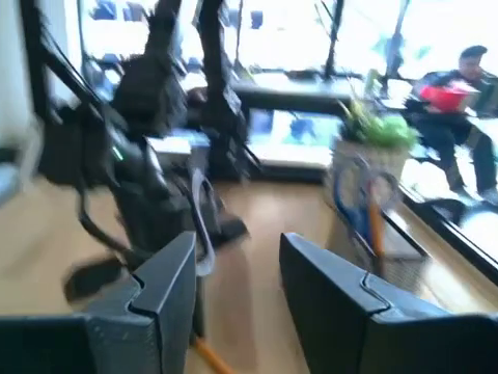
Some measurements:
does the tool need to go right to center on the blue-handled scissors yes
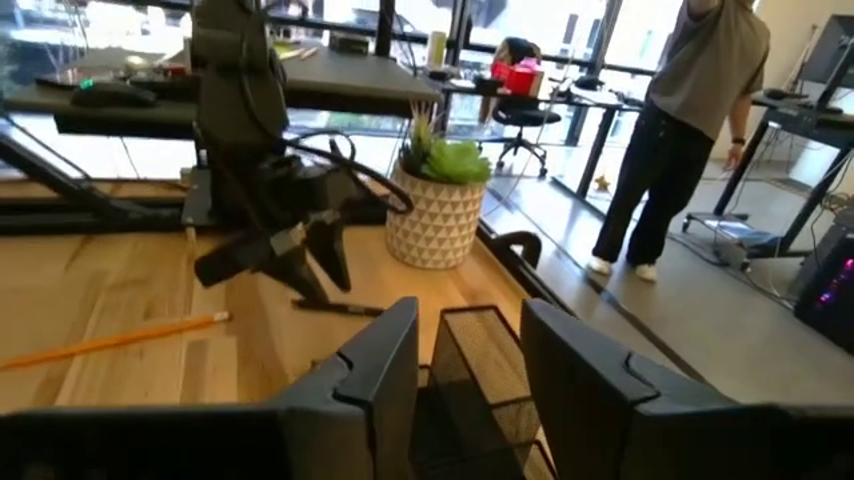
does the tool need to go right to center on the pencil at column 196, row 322 no
